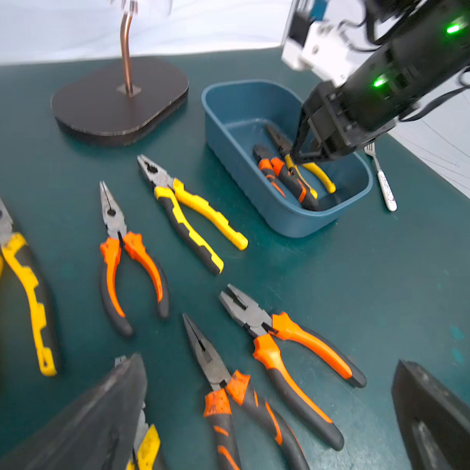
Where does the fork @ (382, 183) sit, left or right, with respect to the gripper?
Going by the photo, right.
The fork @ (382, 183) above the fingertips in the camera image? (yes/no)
Yes.
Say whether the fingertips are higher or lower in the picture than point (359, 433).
The fingertips are higher in the picture.
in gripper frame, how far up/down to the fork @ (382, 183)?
Shift 5.5 cm down.
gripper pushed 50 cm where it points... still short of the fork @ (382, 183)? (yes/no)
No
